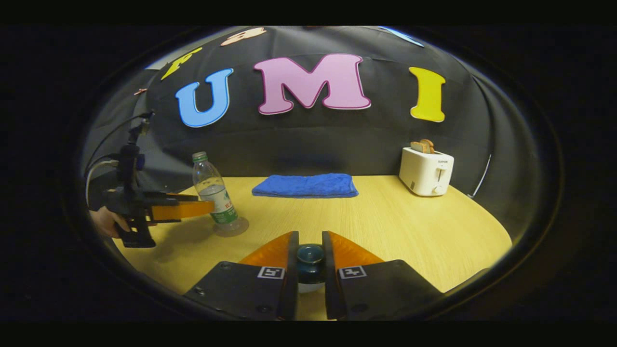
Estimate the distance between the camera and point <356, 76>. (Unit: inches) I'd say 16.2 inches.
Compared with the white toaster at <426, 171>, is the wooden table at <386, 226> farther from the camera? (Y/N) N
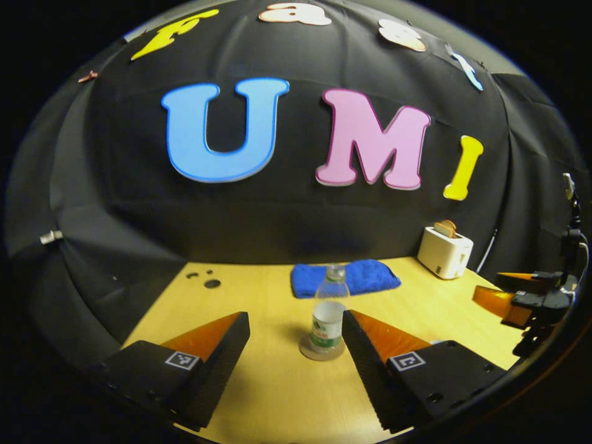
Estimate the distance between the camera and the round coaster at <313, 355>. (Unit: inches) I'd say 11.5 inches.
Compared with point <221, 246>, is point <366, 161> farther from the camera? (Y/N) N
